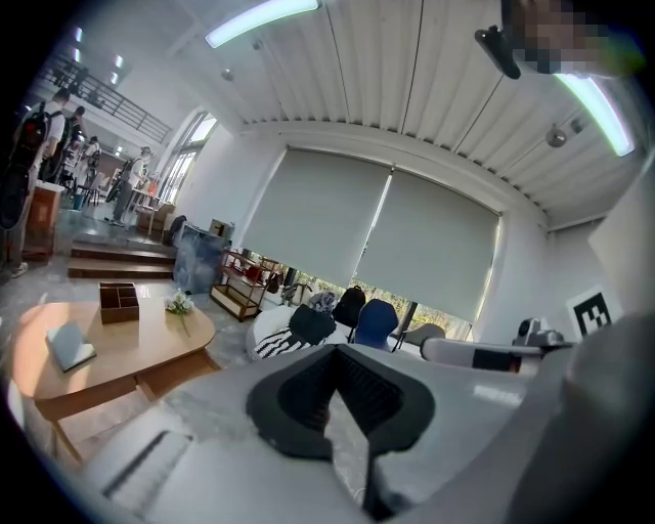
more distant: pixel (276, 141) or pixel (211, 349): Pixel (276, 141).
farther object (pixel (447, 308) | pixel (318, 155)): Pixel (318, 155).
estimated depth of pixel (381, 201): 1.84 m.
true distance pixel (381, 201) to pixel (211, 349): 2.36 m.
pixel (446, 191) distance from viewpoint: 1.69 m.
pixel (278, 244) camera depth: 2.04 m.
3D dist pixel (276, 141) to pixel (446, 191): 2.63 m.
